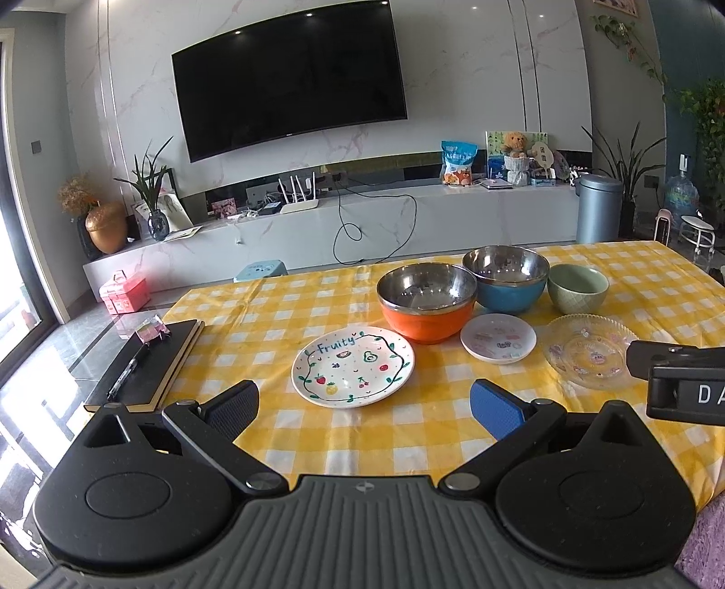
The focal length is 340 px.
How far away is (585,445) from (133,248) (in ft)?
7.071

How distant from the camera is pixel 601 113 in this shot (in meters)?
1.383

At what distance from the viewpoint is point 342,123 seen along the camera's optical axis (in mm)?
1452

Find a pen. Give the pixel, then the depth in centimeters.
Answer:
[131, 368], 38.8 centimeters

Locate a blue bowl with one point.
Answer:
[506,279]

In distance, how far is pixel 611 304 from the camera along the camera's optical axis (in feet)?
1.330

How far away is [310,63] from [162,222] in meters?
1.163

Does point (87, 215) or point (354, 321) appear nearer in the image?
point (354, 321)

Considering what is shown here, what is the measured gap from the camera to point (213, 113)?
4.614ft

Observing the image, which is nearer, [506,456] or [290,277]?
[506,456]

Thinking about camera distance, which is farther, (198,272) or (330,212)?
(198,272)

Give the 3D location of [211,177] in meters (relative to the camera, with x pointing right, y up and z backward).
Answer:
(-0.850, 0.701, -1.669)

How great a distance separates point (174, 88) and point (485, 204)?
1.783m

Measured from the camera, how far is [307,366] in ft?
1.266

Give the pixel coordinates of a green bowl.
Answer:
[577,287]

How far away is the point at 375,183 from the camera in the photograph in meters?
1.712

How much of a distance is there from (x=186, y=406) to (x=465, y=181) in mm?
1728

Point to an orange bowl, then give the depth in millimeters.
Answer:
(426,299), 420 millimeters

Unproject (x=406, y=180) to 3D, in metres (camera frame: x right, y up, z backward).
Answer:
(0.231, 0.650, -1.706)

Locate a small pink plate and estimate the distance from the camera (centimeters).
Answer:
(497,338), 38.8 centimeters

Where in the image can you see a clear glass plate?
(588, 349)

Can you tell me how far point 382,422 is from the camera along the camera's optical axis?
0.310 metres

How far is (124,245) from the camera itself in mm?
1747
